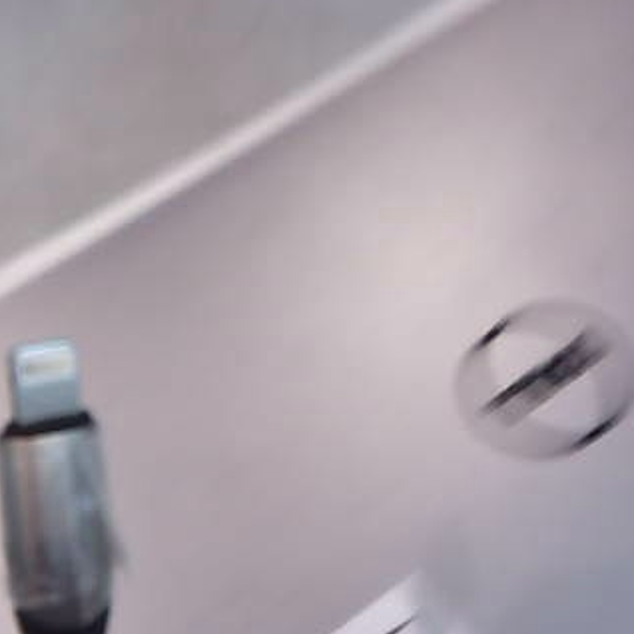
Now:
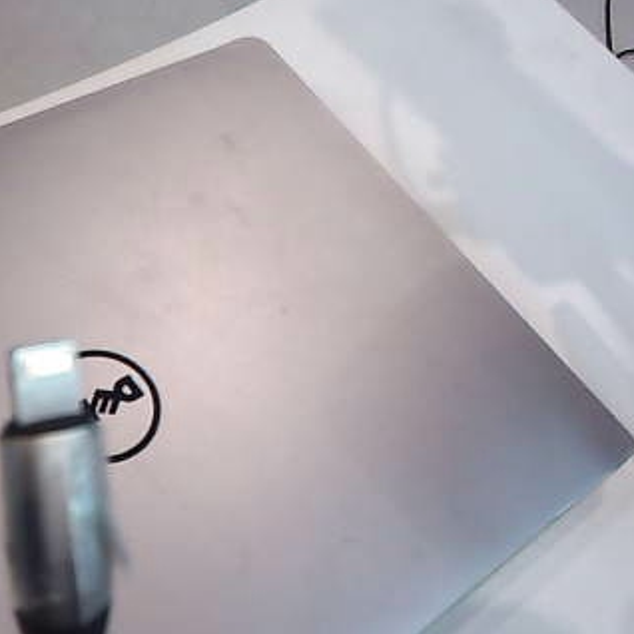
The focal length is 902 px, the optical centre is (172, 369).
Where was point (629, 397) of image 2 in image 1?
out of view
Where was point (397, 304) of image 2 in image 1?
out of view
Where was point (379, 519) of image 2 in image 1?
out of view
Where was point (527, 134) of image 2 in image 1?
out of view
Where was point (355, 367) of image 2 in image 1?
out of view
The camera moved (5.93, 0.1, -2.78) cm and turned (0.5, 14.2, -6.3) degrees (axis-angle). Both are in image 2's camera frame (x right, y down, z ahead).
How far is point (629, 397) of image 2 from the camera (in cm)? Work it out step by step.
Same point in image 1: out of view, so can't triangulate
Estimated depth ≈ 36.3 cm
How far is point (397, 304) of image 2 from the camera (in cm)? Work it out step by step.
Same point in image 1: out of view, so can't triangulate
Estimated depth ≈ 33.6 cm
